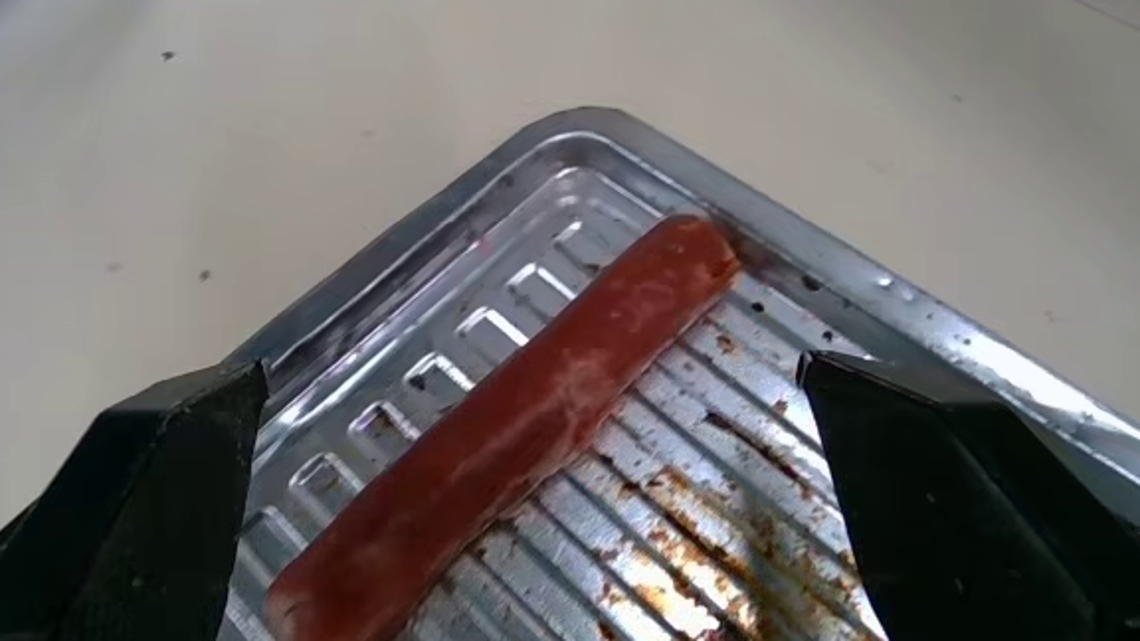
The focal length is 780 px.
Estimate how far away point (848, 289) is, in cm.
13.0
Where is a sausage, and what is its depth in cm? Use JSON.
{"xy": [359, 582], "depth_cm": 11.3}
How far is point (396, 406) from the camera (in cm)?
13.5
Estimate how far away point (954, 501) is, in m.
0.068
